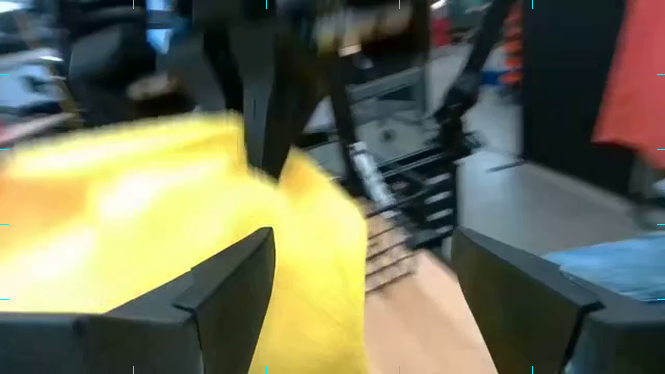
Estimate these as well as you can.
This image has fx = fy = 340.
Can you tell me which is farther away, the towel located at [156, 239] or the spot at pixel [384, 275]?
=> The spot at pixel [384, 275].
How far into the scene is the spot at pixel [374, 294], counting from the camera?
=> 42.3 centimetres.
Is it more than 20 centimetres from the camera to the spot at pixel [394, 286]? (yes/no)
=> Yes.
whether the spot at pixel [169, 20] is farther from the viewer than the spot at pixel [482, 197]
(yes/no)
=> No.
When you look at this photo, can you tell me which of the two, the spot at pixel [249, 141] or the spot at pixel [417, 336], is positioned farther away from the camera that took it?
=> The spot at pixel [417, 336].
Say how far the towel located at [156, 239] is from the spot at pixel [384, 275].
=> 37.0 centimetres.
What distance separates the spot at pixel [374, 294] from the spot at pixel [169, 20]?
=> 35.8 centimetres.
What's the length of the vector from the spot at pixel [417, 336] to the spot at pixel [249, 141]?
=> 29.3 centimetres.
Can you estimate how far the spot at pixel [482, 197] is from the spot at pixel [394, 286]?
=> 189.0 centimetres.
